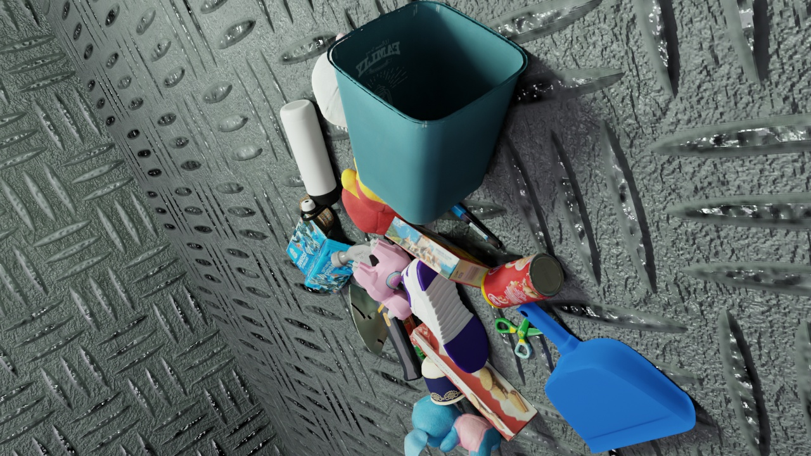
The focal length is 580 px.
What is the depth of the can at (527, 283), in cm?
88.0
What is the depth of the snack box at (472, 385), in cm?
112.6
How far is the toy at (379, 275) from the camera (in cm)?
114.9
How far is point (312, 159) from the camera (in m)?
1.15
